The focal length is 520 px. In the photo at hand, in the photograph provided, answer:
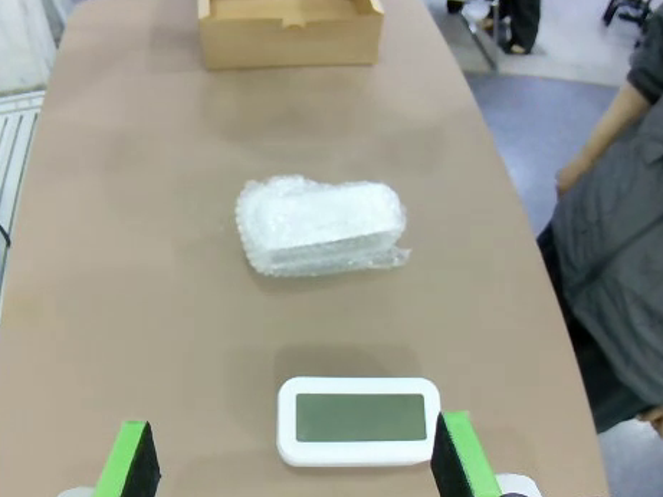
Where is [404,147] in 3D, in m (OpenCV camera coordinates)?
(0.092, -0.126, 0.641)

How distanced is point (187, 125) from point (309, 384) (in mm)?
370

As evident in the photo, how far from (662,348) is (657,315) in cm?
4.6

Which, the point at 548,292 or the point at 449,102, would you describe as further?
the point at 449,102

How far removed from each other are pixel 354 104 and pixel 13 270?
46.3 cm

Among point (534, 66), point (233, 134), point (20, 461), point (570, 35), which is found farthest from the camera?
point (570, 35)

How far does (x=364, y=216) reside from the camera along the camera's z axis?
1.571 feet

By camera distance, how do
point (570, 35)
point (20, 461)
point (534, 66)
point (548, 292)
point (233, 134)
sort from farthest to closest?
point (570, 35)
point (534, 66)
point (233, 134)
point (548, 292)
point (20, 461)

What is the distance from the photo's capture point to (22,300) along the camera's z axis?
1.566 ft

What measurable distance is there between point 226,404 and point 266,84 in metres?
0.427

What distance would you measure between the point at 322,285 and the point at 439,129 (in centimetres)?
28.0

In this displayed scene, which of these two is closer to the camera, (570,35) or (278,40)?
(278,40)

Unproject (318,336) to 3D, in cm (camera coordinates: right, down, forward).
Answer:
(-1.2, 8.4, 49.6)

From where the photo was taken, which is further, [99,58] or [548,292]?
[99,58]

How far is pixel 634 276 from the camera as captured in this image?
0.566 meters

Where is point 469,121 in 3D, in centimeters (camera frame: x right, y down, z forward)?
(18.7, -17.2, 68.1)

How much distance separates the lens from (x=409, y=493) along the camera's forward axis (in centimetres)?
42.5

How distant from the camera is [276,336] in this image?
49.1 cm

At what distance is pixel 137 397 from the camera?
44.3 cm

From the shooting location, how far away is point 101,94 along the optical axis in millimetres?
644

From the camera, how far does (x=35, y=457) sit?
39.7cm

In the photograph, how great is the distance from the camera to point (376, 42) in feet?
2.244

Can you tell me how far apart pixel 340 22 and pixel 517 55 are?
2026mm
